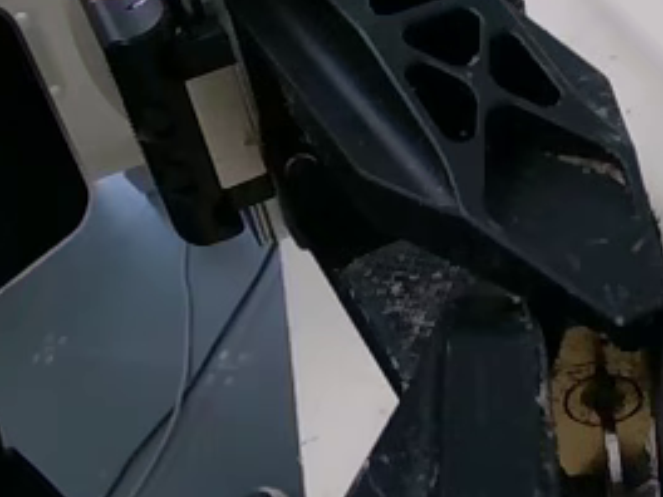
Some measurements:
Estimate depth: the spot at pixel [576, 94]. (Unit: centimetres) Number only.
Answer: 9.2
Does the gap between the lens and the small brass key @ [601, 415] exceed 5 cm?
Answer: yes
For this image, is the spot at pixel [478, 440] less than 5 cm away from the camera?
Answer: no
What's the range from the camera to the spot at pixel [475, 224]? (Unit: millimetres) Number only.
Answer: 85
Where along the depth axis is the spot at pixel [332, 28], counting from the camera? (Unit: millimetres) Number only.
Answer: 107
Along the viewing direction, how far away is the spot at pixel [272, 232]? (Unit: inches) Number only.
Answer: 5.9
